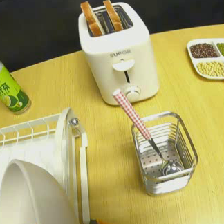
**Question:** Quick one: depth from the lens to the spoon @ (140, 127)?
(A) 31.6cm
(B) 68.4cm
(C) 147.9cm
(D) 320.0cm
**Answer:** (A) 31.6cm

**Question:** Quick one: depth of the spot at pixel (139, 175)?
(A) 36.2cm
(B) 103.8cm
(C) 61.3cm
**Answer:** (A) 36.2cm

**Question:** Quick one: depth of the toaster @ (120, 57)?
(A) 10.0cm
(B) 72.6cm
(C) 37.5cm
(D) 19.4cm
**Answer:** (C) 37.5cm

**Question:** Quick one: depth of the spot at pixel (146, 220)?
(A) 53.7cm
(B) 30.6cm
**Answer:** (B) 30.6cm

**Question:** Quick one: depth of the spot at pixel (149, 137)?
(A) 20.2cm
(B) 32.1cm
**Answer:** (B) 32.1cm

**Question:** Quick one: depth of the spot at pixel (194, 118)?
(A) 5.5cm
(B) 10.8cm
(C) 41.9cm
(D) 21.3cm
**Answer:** (C) 41.9cm

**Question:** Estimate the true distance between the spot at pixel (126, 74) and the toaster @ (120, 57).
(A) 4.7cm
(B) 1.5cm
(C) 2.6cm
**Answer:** (A) 4.7cm

